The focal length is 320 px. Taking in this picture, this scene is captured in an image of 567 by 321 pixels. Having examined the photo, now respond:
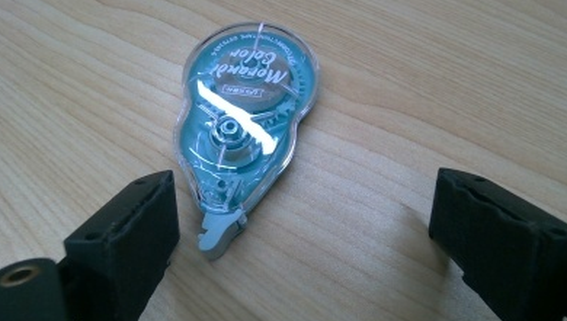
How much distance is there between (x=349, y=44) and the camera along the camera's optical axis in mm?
147

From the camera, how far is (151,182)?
0.077 meters

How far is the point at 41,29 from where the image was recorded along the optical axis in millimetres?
148

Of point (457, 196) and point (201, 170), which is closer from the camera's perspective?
point (457, 196)

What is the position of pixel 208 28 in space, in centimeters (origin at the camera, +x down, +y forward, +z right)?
(-6.3, 15.0, -3.6)

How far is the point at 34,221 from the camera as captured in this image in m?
0.102

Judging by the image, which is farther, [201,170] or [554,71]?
[554,71]

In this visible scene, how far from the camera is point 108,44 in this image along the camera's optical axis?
14.4 cm

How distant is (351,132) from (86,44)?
0.416 ft

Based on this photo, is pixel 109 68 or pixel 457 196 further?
pixel 109 68

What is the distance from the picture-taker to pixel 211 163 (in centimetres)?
10.1

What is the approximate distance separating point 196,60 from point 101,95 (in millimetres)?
45

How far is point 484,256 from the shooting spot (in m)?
0.070

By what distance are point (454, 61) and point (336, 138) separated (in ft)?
0.229

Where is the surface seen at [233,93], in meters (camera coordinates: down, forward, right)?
(-0.024, 0.112, -0.018)

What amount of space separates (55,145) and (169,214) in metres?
0.070

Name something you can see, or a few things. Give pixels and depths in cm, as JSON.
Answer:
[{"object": "correction-tape dispenser", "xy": [244, 125], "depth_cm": 10.8}]

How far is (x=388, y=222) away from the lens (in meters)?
0.105
